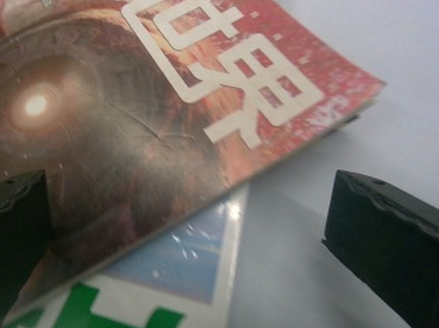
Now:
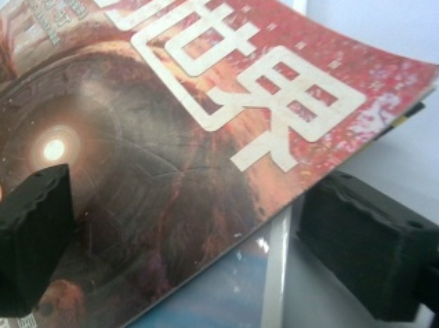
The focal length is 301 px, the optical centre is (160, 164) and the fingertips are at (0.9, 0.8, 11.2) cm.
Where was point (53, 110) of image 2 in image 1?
[39, 69]
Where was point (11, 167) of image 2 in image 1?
out of view
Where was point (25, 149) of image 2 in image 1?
[8, 104]
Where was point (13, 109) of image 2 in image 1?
out of view
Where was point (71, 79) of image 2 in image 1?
[60, 41]
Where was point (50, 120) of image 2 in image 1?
[35, 78]
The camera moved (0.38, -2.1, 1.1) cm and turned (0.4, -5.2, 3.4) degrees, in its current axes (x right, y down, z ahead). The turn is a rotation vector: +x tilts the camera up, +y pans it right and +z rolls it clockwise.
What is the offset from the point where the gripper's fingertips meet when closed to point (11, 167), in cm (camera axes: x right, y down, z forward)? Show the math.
In image 1: out of view, so can't triangulate
Depth ≈ 12.2 cm
Right of the camera = (x - centre x) * depth / focal length = (11 - 160) * 12.2 / 301 = -6.0 cm
Down from the camera = (y - centre y) * depth / focal length = (167 - 164) * 12.2 / 301 = 0.1 cm
From the fingertips = (right, down, depth) - fingertips = (-6.0, 0.1, 12.2) - (0.9, 0.8, 11.2) = (-6.9, -0.7, 1.0) cm
Between the fingers? no
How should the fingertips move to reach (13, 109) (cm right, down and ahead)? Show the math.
In image 1: out of view, so can't triangulate
Depth ≈ 14.1 cm
Right of the camera = (x - centre x) * depth / focal length = (13 - 160) * 14.1 / 301 = -6.9 cm
Down from the camera = (y - centre y) * depth / focal length = (109 - 164) * 14.1 / 301 = -2.6 cm
From the fingertips = (right, down, depth) - fingertips = (-6.9, -2.6, 14.1) - (0.9, 0.8, 11.2) = (-7.8, -3.4, 2.9) cm
Between the fingers? no
